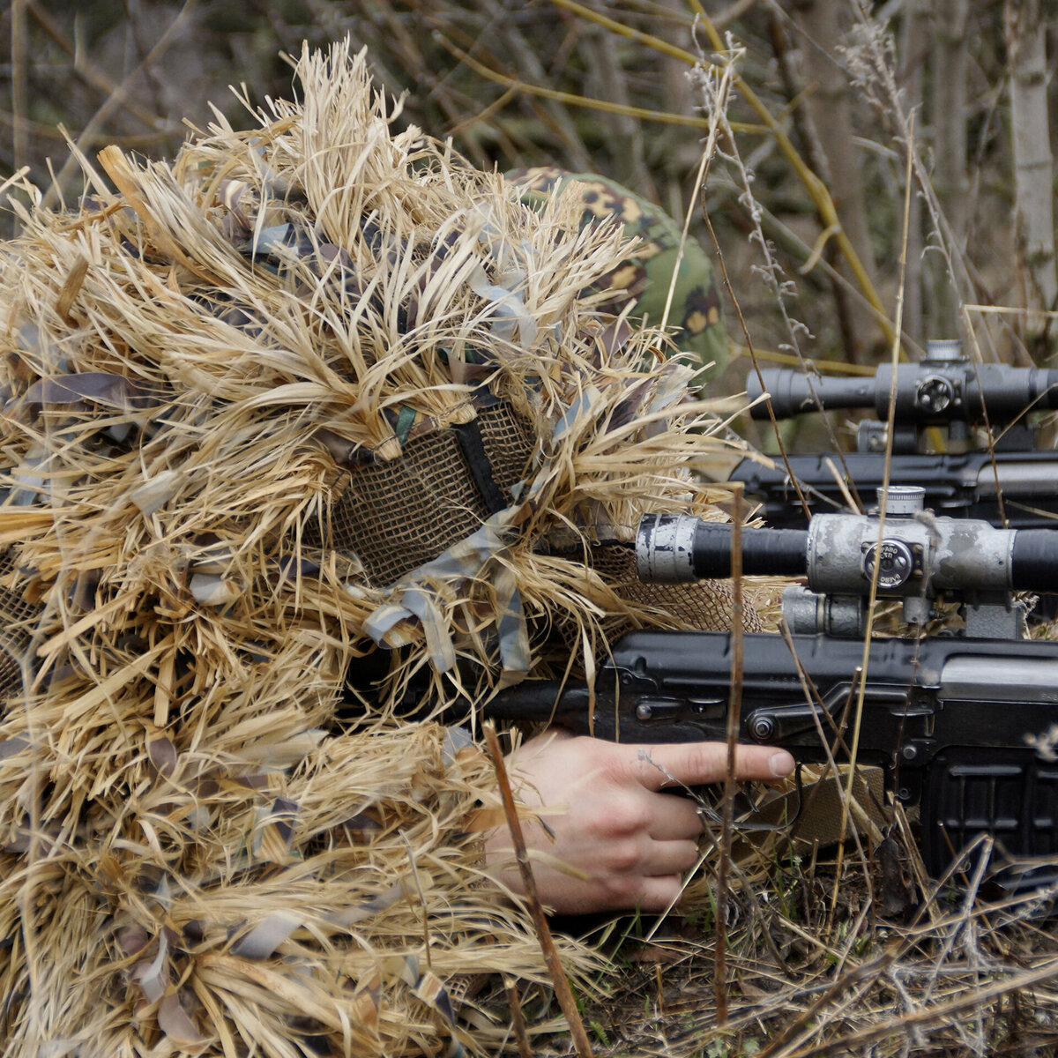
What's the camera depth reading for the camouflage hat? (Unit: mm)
Around 1190 millimetres.
